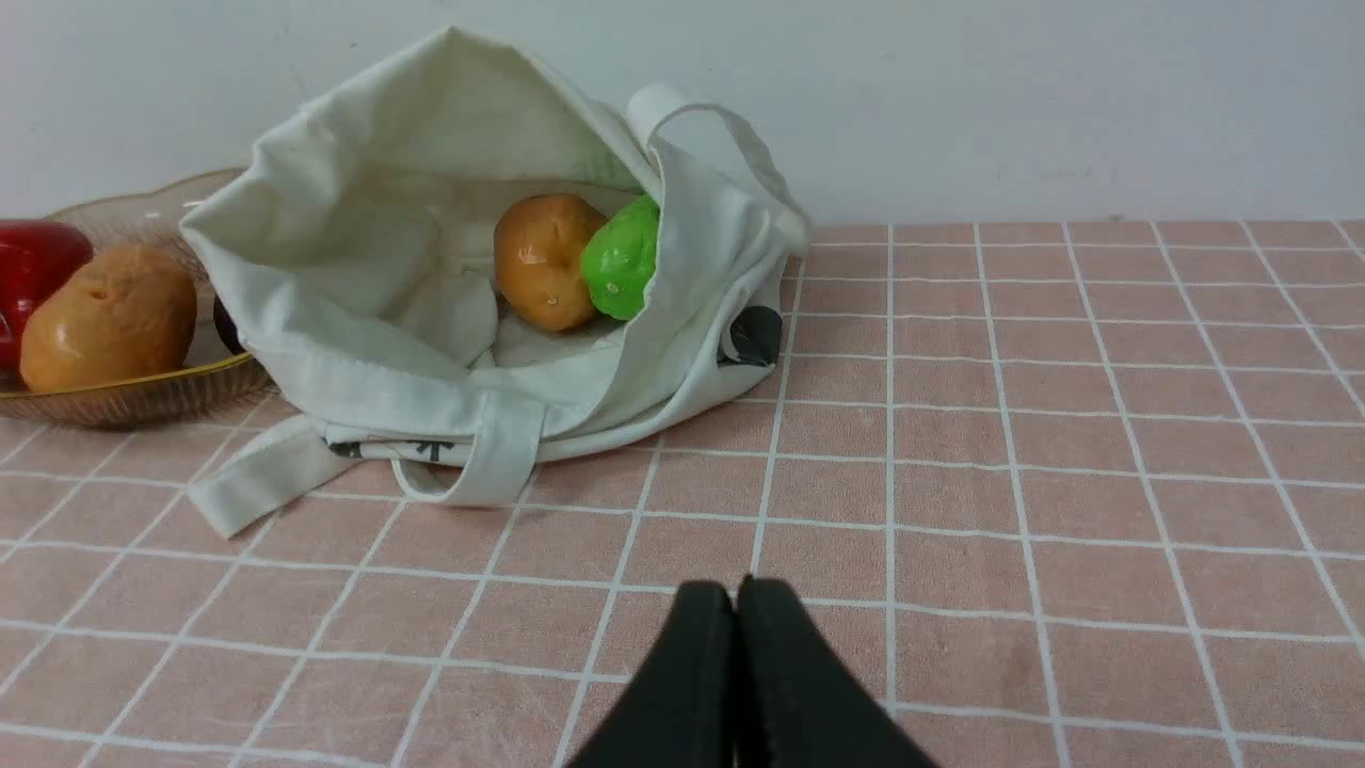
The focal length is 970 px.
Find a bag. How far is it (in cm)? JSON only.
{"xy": [374, 352], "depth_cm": 39.2}
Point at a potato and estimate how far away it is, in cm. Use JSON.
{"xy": [545, 259], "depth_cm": 46.6}
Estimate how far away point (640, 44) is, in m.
0.551
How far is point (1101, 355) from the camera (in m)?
0.464
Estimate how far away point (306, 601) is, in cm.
35.6
